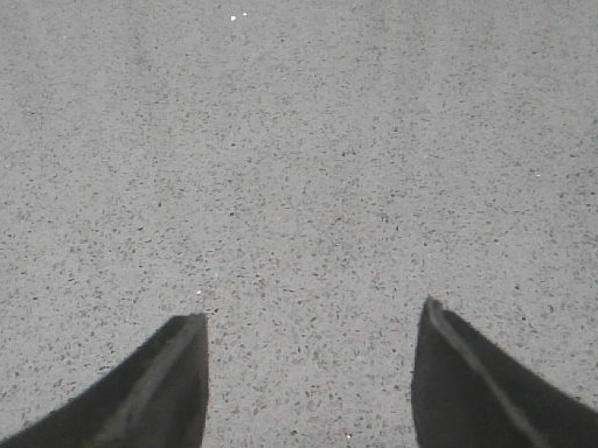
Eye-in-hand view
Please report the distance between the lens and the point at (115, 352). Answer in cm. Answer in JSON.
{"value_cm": 30.8}
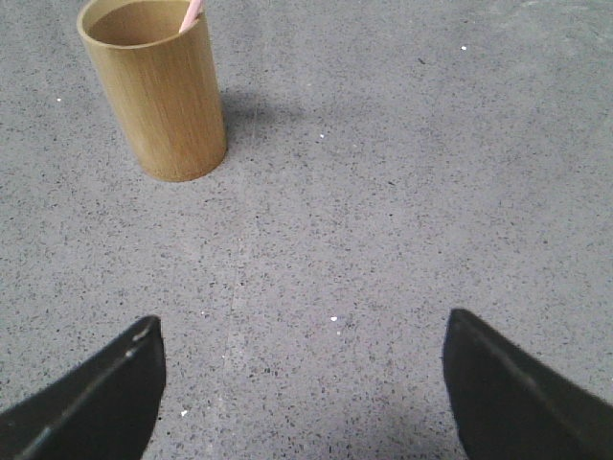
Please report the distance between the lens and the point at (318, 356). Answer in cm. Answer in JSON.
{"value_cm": 31.1}
